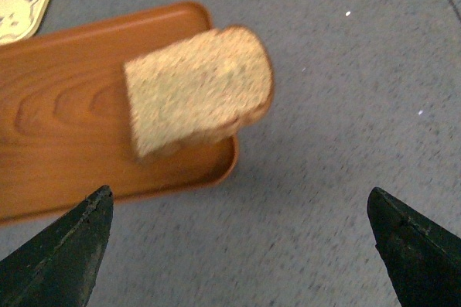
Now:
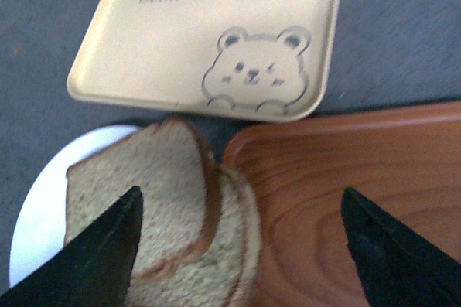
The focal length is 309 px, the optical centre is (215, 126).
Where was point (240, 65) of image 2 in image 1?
out of view
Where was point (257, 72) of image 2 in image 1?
[2, 18]
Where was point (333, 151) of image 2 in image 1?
[39, 59]
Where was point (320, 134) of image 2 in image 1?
[33, 51]
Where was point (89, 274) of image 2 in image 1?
on the gripper
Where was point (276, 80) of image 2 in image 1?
[13, 22]
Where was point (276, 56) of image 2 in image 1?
[17, 8]
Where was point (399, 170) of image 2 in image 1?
[73, 63]
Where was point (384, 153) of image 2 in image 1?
[67, 56]
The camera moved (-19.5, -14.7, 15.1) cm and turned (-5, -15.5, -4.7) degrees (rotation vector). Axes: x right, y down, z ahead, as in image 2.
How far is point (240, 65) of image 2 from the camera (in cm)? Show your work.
Match in image 1: out of view, so can't triangulate
Depth ~ 31.2 cm
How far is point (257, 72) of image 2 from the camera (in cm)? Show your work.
Match in image 1: (2, 18)
Lens distortion: small
Without the rotation = (2, 18) rotated by (5, 15.5, 4.7) degrees = (112, -10)
Disparity in x = 112 - 257 = -145 px
Pixels from centre = 112 - 215 = -103 px
Depth = (focal length * move right - pixels from centre * move ahead) / disparity = (309 * (-19.5) - (-103) * 15.1) / (-145) = (-6025.5 - (-1555.3)) / (-145) = -4470.2 / (-145) = 30.8 cm
